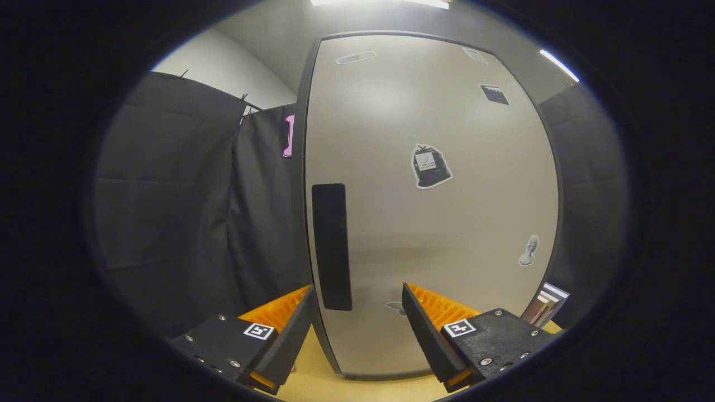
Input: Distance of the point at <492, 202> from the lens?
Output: Depth: 16.9 cm.
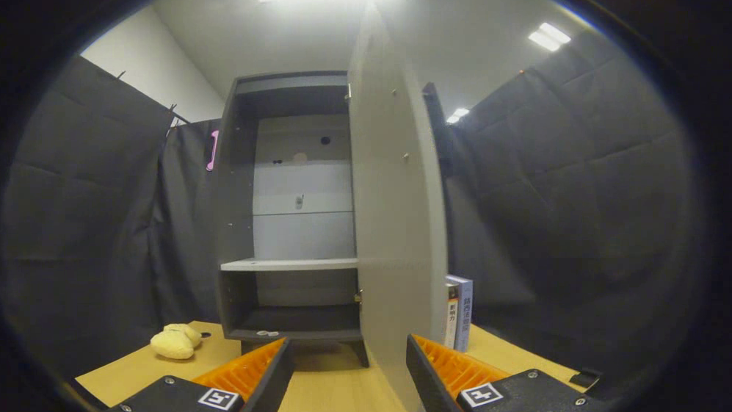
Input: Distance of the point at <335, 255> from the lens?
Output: Depth: 78.6 cm.
